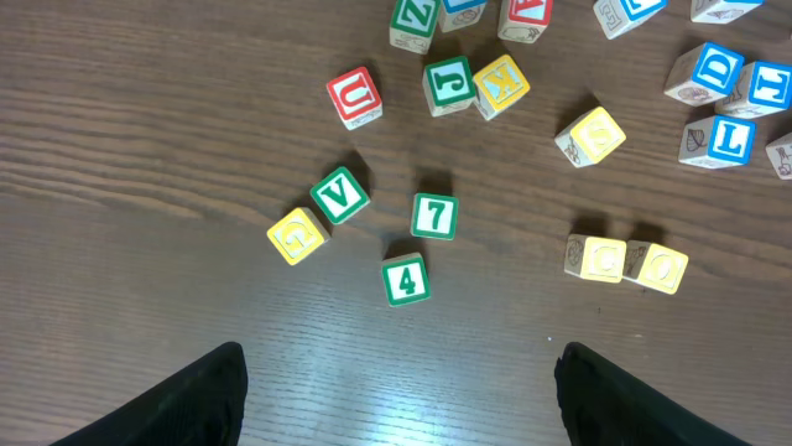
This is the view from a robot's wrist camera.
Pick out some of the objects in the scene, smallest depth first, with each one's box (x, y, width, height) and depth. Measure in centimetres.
green letter block: [423, 56, 52, 60], 27.8 cm
yellow letter block: [474, 55, 57, 65], 27.9 cm
green letter block: [311, 167, 59, 58], 27.9 cm
yellow letter block: [267, 208, 62, 57], 28.0 cm
yellow letter block: [556, 107, 70, 60], 28.0 cm
yellow letter block: [564, 234, 62, 48], 28.3 cm
yellow letter block: [624, 240, 64, 55], 28.3 cm

